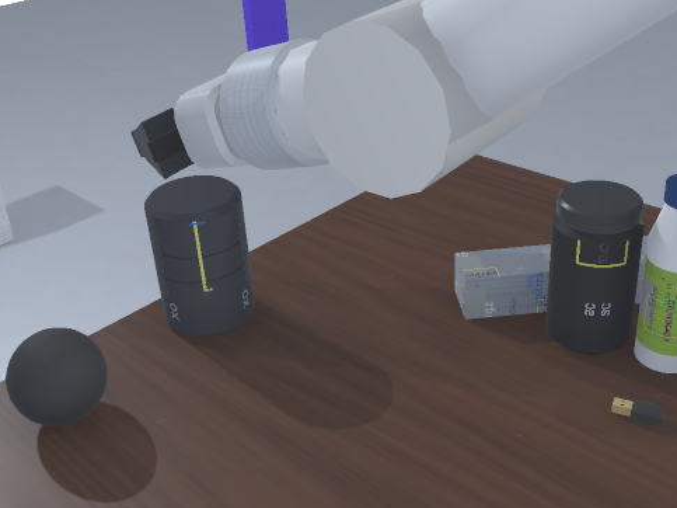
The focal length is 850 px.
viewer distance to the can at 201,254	0.632 m
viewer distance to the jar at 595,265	0.581 m
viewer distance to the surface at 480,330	0.659 m
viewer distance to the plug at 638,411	0.556 m
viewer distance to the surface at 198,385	0.622 m
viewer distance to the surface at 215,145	0.436 m
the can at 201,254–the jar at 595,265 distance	0.281 m
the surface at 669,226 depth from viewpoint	0.557 m
